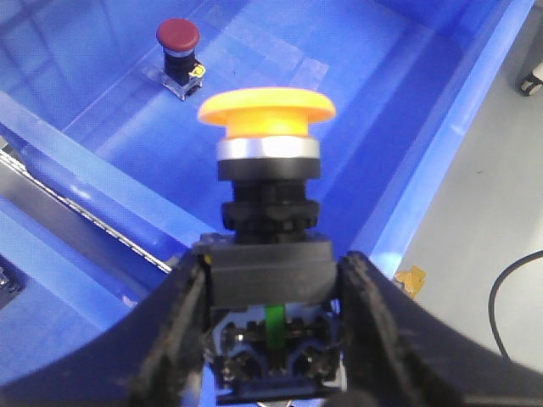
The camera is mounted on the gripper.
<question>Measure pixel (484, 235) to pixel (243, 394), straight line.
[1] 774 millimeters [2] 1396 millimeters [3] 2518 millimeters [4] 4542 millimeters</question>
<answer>[2] 1396 millimeters</answer>
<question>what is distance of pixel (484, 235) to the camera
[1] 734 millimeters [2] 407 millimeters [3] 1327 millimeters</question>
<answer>[3] 1327 millimeters</answer>
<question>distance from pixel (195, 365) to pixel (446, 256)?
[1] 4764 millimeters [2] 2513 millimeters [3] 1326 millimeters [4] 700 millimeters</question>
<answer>[3] 1326 millimeters</answer>
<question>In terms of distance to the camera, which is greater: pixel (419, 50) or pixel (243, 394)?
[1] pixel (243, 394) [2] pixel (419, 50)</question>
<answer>[2] pixel (419, 50)</answer>
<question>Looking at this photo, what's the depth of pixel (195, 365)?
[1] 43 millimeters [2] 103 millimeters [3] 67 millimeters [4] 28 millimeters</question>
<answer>[2] 103 millimeters</answer>
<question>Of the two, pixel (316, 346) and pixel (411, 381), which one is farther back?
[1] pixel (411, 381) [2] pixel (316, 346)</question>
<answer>[2] pixel (316, 346)</answer>
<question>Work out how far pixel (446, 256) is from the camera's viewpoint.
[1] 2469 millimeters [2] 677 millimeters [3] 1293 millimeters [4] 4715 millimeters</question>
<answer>[3] 1293 millimeters</answer>
